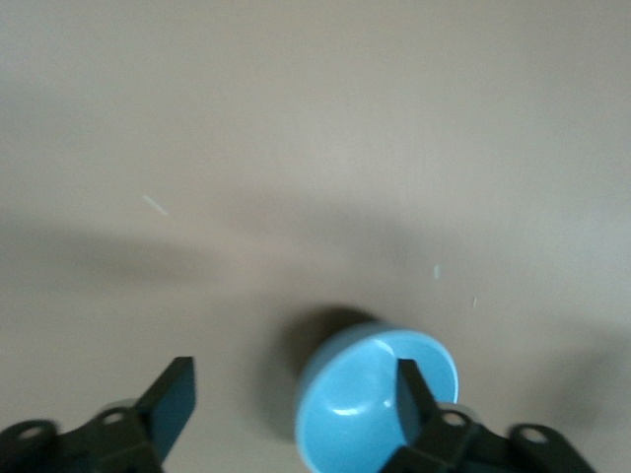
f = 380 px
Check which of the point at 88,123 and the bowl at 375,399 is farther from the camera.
the bowl at 375,399
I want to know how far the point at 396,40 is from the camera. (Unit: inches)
about 11 in
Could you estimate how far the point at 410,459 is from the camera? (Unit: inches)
about 3 in
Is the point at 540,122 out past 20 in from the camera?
no
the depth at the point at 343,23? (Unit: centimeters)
about 26 cm
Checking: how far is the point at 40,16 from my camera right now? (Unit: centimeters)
about 21 cm
